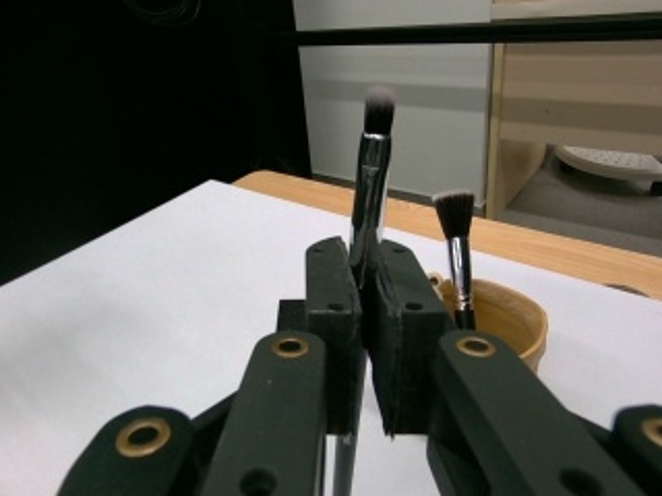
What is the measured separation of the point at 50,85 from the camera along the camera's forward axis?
1.08m

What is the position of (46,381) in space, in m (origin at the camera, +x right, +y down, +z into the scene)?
(-0.237, 0.111, 0.364)

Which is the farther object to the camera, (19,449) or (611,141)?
(611,141)

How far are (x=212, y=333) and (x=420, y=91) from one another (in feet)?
4.40

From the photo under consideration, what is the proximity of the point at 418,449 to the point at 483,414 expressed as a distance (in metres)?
0.25

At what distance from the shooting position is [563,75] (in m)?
1.29

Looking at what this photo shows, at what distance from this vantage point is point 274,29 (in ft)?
4.84

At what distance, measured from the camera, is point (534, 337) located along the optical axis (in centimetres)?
26.2

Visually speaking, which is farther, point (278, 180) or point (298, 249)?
point (278, 180)

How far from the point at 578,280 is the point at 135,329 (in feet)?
1.30

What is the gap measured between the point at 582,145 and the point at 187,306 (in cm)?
133.8

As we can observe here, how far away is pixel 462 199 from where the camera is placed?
0.28 metres

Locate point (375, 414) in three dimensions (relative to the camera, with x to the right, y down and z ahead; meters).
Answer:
(0.030, 0.112, 0.304)

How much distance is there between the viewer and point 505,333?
288 millimetres

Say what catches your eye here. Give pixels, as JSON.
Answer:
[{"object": "makeup brush", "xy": [371, 176]}]

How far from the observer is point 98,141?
47.53 inches

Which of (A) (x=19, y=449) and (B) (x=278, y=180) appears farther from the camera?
(B) (x=278, y=180)

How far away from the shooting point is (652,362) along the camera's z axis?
31.5 centimetres
